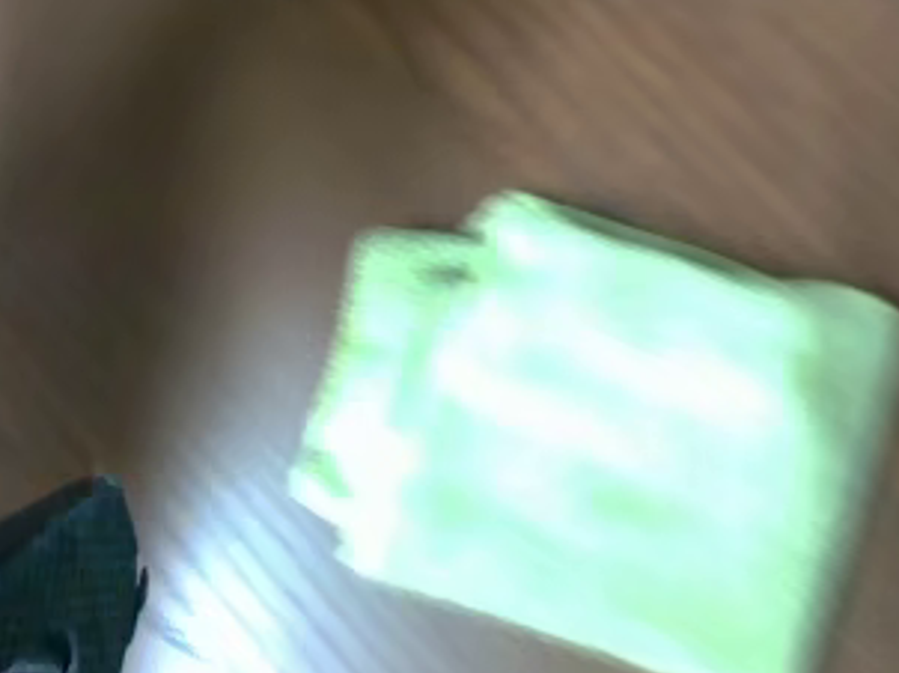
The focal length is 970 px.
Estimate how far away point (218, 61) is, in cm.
34.8
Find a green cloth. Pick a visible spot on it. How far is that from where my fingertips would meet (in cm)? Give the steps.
Where the fingertips would meet: pixel (581, 549), depth ≈ 9.5 cm
Green cloth: pixel (602, 421), depth ≈ 28.6 cm
Forward = object depth - fingertip depth = 28.6 - 9.5 = 19.1 cm
Right of the fingertips ≈ 0.6 cm
Down from the fingertips ≈ 3.2 cm
Total distance = √(forward² + right² + down²) = √(19.1² + 0.6² + 3.2²) = 19.4 cm
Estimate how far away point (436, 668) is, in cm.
29.3
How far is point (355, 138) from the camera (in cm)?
33.9
